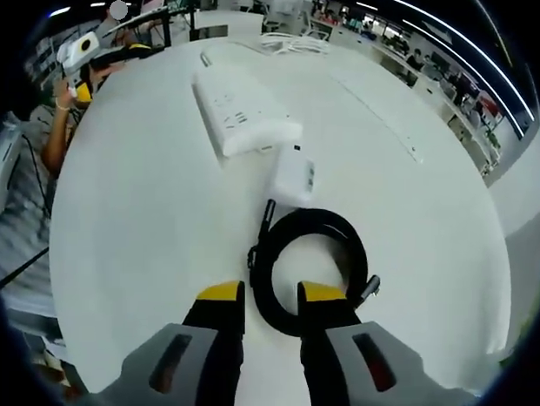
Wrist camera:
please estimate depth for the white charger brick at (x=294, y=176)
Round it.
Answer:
14 cm
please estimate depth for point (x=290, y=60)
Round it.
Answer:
36 cm
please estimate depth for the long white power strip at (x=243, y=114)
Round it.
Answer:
18 cm
